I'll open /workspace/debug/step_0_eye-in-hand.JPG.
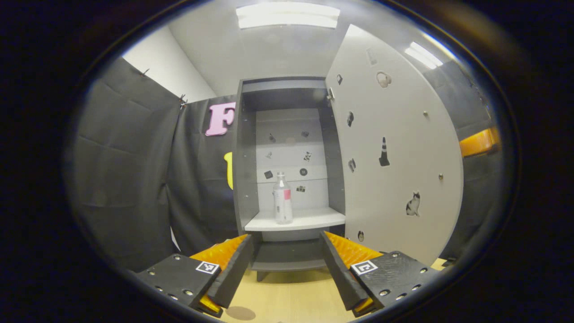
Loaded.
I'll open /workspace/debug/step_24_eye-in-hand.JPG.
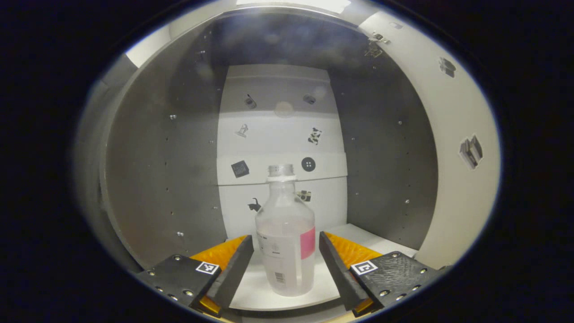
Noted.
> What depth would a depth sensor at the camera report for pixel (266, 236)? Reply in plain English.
That's 124 mm.
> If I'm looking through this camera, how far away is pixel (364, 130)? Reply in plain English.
Roughly 323 mm from the viewpoint.
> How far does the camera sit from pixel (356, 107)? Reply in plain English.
The camera is 334 mm from pixel (356, 107).
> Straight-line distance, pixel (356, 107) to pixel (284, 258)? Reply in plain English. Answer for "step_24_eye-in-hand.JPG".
I get 409 mm.
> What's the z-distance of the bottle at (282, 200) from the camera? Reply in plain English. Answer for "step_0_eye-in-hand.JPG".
Its depth is about 497 mm.
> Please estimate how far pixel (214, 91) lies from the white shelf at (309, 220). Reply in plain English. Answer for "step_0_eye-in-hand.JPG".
3170 mm
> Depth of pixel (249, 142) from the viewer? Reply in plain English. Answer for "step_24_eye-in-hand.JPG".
Close to 382 mm.
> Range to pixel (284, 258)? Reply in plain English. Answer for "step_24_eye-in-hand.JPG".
Approximately 116 mm.
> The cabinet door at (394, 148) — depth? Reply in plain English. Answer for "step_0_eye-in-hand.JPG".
211 mm.
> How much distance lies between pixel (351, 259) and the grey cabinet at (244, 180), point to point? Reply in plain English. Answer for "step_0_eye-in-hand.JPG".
It comes to 506 mm.
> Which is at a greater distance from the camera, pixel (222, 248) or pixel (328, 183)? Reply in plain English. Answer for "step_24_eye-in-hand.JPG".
Pixel (328, 183) is more distant.
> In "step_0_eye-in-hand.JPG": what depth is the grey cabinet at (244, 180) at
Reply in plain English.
Maybe 540 mm.
